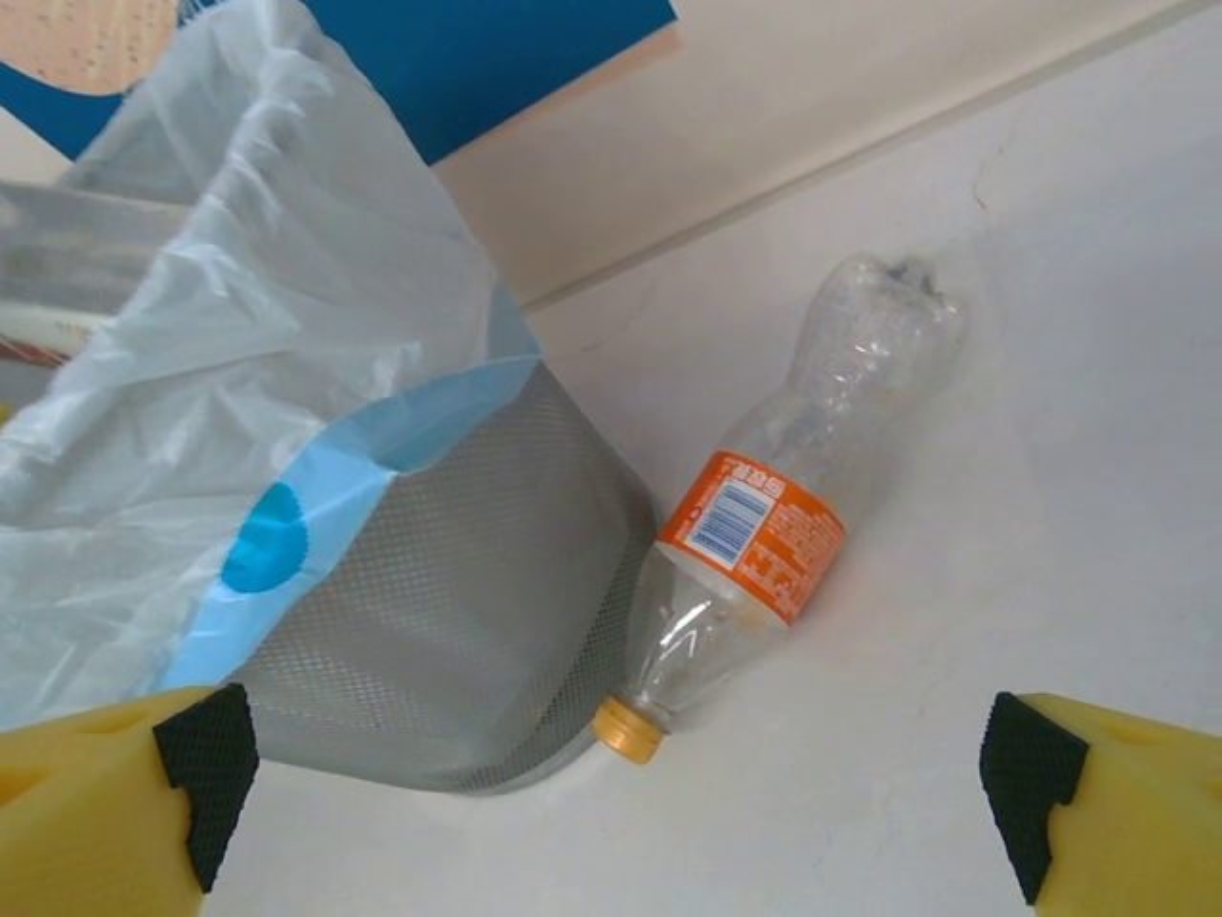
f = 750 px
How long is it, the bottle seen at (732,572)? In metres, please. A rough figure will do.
0.26m
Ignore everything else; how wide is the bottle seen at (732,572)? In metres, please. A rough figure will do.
0.07m
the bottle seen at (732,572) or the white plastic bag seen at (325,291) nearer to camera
The white plastic bag
